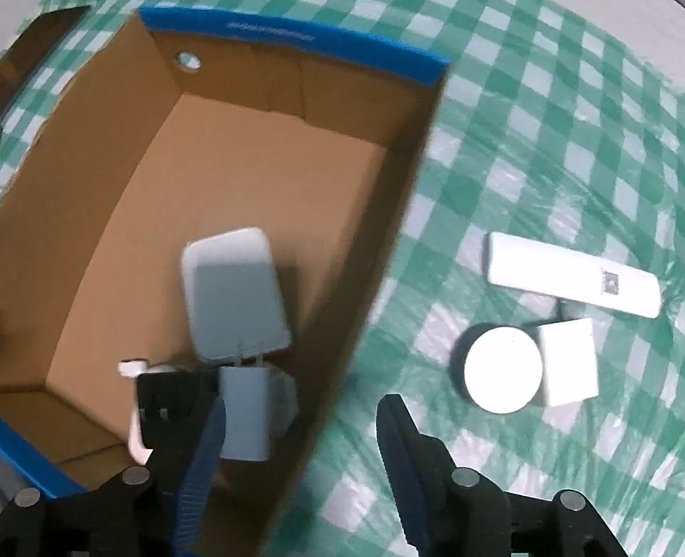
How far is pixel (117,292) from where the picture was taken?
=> 26.7 cm
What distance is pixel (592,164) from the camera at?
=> 29.1 cm
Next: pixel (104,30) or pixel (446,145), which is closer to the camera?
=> pixel (446,145)
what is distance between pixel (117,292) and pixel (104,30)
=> 37.0 cm
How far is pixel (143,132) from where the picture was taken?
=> 28.3 cm
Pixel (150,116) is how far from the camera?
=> 28.3 cm
